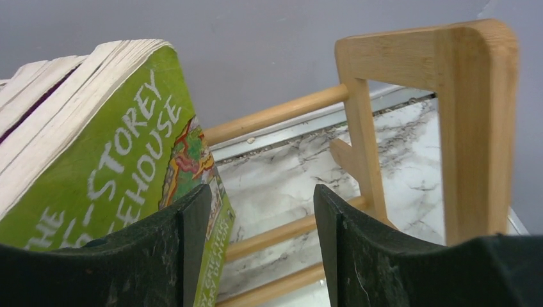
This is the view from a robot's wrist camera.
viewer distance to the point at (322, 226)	4.9 in
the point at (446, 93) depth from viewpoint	5.1 in
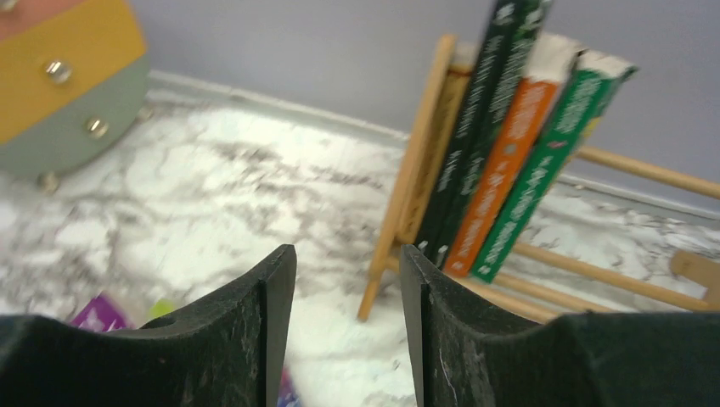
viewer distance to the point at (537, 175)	10.9 in
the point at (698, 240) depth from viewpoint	18.9 in
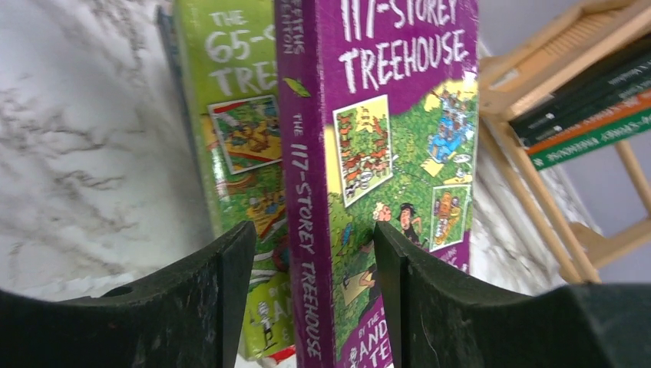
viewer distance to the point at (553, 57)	13.5 in
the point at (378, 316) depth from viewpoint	6.2 in
